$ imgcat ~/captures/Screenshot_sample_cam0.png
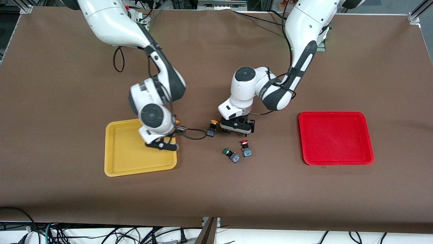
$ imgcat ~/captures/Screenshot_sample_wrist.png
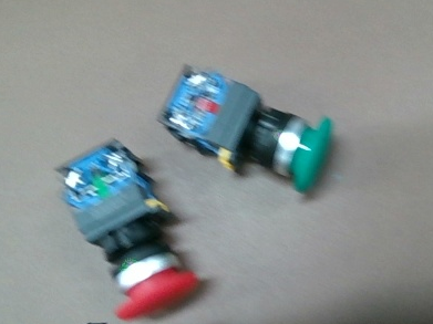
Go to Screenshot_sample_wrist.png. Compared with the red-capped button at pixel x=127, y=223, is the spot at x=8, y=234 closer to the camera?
No.
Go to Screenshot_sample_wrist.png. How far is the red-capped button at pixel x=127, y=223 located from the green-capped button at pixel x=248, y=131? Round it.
Straight line: 7 centimeters.
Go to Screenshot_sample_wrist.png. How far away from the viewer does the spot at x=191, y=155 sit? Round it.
23 centimeters or so.
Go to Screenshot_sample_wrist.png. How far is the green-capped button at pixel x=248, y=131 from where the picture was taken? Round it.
I'd say 20 centimeters.
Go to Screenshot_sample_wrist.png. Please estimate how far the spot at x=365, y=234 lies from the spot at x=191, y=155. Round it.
I get 10 centimeters.
